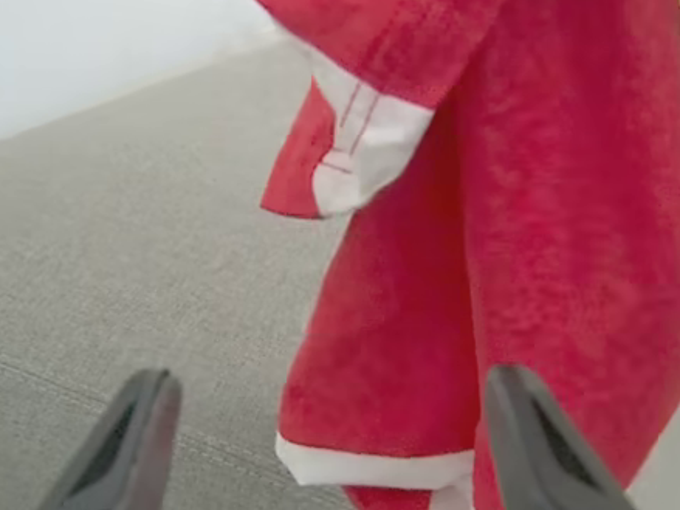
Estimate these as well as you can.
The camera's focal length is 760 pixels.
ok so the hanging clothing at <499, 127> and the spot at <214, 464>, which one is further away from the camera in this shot It would be the spot at <214, 464>.
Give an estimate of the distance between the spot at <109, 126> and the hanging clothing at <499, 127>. I get 18.8 inches.
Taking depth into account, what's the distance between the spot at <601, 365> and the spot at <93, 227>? Around 13.9 inches.
